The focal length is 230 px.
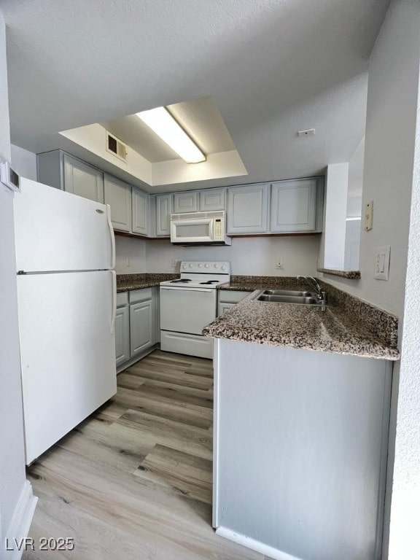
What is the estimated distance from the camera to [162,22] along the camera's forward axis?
37.5 inches

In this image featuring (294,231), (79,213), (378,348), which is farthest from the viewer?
(294,231)

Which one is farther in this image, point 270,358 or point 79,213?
point 79,213

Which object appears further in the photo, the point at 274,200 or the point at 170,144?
the point at 274,200

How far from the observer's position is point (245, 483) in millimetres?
936

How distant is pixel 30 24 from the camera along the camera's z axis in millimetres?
976

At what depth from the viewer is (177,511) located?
42.9 inches

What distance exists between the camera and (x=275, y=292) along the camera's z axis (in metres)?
2.25

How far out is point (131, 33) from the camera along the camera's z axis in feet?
3.30

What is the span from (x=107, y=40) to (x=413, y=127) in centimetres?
130

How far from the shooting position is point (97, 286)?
67.6 inches

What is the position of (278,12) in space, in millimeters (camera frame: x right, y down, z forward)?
(268, -1041, 891)

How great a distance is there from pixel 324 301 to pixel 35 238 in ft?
6.26

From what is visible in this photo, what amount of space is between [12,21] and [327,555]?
249 centimetres

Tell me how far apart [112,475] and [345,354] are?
55.0 inches

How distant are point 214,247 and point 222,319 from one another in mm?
2323

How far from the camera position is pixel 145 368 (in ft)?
8.32

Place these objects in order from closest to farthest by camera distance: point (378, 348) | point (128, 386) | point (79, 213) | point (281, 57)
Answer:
point (378, 348) < point (281, 57) < point (79, 213) < point (128, 386)

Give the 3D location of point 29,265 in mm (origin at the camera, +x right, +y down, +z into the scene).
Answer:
(-973, -81, 1233)

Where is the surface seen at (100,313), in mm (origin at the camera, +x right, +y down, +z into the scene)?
(-842, 255, 1756)

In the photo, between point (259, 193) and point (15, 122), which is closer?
point (15, 122)

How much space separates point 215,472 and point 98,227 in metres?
1.65

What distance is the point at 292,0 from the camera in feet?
2.78
